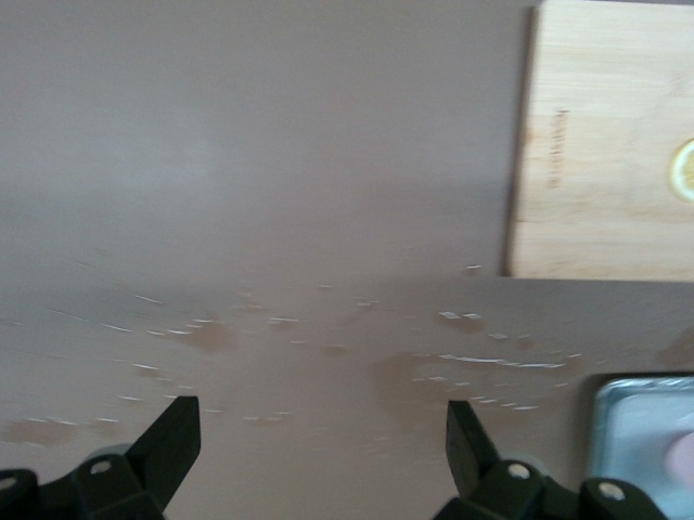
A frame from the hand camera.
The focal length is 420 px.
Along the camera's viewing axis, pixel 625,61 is 362 millimeters out.
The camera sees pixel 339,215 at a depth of 388 millimeters.
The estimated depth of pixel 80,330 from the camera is 400 millimeters.
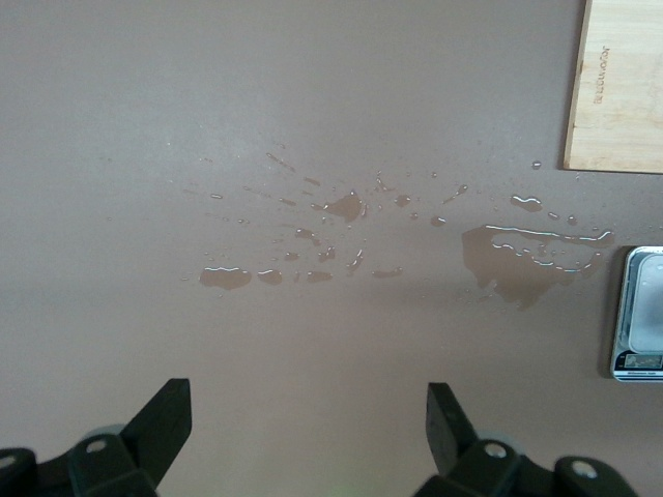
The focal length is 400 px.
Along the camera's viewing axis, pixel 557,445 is 629 millimeters out.
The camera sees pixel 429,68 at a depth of 525 millimeters.
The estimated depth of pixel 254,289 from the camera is 579 millimeters.
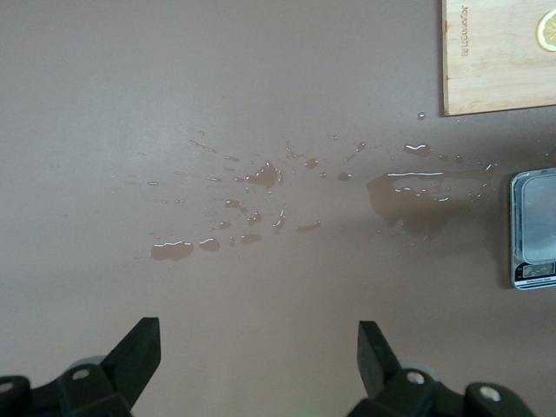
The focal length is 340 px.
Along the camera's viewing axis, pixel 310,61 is 514 millimeters out.
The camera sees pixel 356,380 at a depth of 619 millimeters.
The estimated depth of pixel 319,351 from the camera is 606 millimeters.
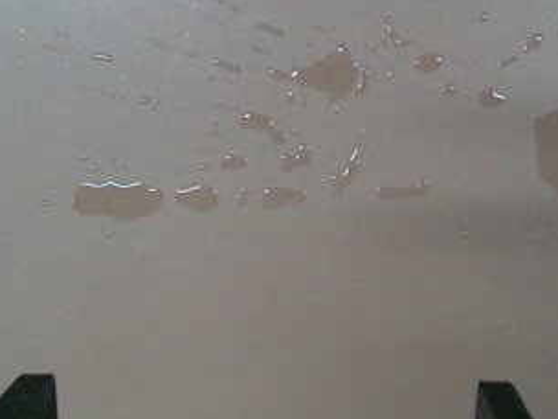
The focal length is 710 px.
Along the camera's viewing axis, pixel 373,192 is 577 millimeters out.
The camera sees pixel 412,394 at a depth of 622 millimeters.
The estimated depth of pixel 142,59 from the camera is 556 millimeters.
